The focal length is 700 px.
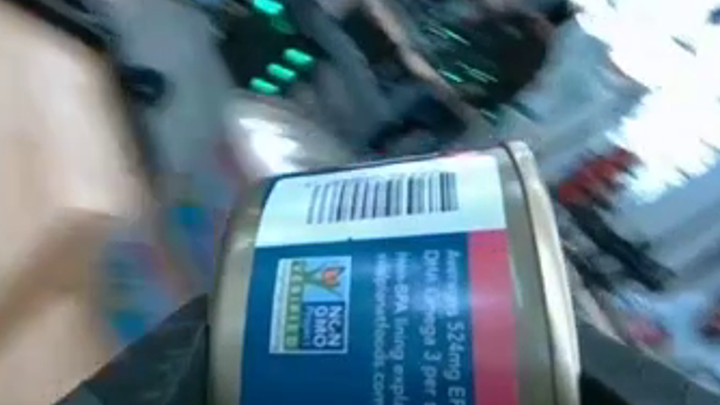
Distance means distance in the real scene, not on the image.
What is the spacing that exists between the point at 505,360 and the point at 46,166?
22.07 inches

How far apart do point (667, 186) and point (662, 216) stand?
162 millimetres

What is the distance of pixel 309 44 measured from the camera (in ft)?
12.305

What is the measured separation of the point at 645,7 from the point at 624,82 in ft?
1.349

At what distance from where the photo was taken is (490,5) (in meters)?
3.883

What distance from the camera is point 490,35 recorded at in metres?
3.745

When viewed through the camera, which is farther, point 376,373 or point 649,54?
point 649,54

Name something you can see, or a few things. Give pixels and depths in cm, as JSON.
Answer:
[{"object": "blue-and-red labelled can", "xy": [395, 393], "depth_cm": 8.1}]

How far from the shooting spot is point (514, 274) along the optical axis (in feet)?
0.282

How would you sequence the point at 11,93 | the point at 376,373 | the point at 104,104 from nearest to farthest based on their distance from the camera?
1. the point at 376,373
2. the point at 11,93
3. the point at 104,104

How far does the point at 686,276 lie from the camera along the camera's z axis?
12.485 ft

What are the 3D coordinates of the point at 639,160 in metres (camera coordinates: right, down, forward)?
(1.477, -0.224, 3.945)

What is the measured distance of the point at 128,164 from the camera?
2.227ft

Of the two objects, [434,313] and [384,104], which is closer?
[434,313]

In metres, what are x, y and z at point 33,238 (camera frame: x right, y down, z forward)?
(-0.244, 0.026, 0.499)

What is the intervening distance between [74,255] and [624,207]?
3.973 m

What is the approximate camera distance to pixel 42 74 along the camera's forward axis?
652 millimetres

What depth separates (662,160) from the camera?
390.9 centimetres
